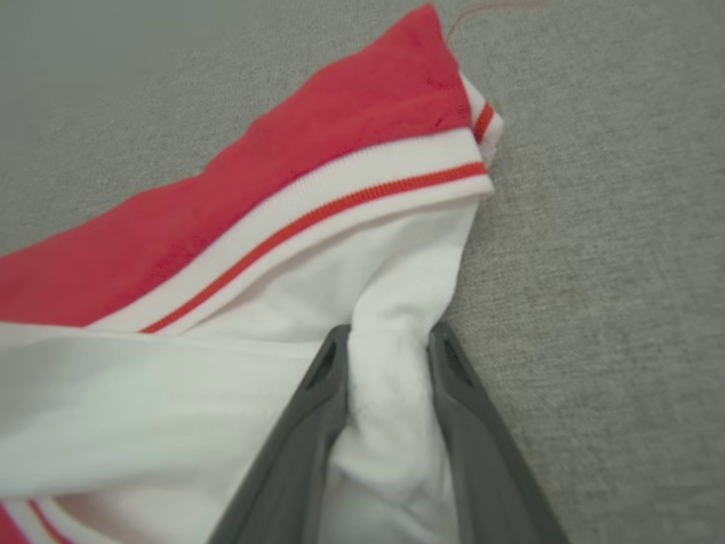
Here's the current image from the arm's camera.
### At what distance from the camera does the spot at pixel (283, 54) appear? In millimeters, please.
193 mm

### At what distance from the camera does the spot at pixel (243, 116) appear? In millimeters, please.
169 mm

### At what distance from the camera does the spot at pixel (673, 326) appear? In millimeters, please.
79 mm

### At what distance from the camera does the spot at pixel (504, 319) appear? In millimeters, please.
90 mm

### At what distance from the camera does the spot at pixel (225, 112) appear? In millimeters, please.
176 mm

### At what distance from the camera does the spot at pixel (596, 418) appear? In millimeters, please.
75 mm

